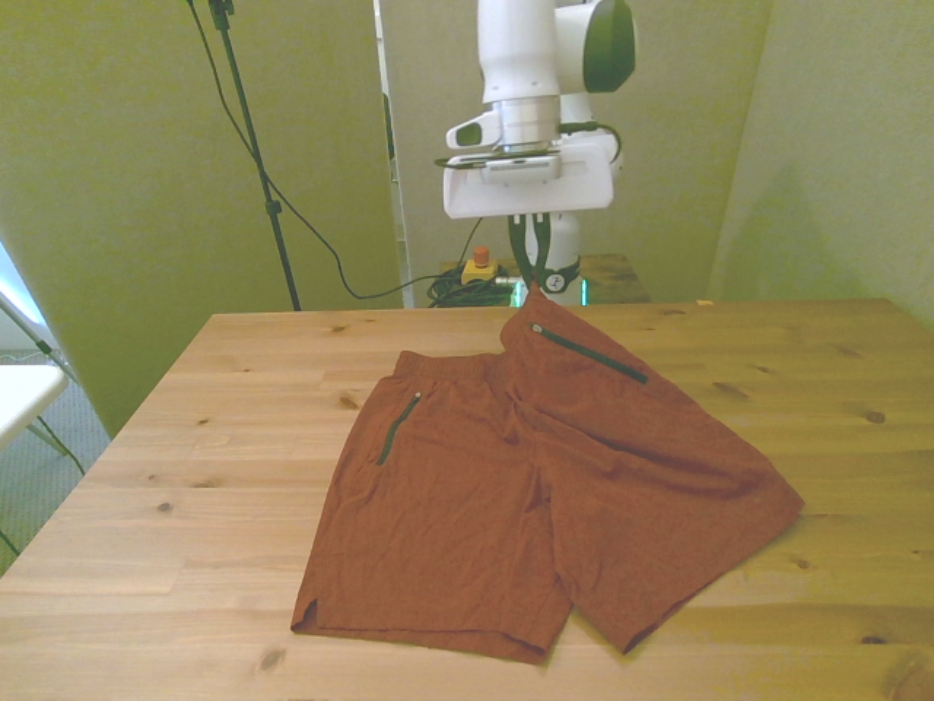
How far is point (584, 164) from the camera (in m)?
0.65
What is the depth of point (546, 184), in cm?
66.2
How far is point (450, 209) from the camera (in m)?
0.69
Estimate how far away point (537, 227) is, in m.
0.69
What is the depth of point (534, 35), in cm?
59.1
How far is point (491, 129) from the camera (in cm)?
63.2
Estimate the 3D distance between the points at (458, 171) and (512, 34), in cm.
15.4
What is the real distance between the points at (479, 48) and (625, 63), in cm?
17.4
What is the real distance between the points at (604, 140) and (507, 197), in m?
0.13
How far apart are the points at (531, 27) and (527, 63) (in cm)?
3.4
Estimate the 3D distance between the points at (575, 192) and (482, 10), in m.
0.21
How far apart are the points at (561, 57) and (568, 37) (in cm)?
2.2
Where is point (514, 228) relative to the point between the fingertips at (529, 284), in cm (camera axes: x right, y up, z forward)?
-2.1, 6.4, -3.3
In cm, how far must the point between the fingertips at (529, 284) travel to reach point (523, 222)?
8.0
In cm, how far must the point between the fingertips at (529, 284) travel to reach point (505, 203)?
10.8
